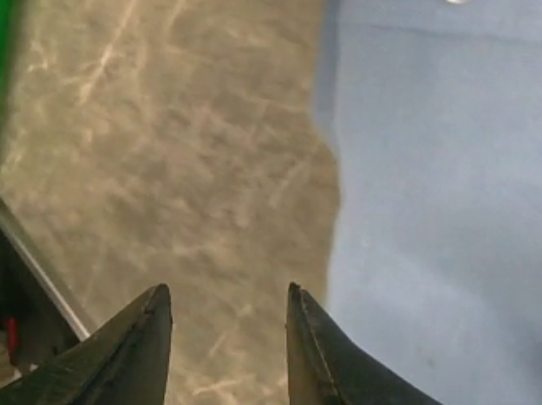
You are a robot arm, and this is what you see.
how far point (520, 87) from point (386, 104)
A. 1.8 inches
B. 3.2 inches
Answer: A
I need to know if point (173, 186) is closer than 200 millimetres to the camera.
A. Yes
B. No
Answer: B
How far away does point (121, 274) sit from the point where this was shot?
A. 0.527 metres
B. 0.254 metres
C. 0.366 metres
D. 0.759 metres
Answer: C
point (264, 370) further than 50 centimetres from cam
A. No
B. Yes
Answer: A
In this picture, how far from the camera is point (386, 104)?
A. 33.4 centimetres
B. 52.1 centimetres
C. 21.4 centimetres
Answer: C
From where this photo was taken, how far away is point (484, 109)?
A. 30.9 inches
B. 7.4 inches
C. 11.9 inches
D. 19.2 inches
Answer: B
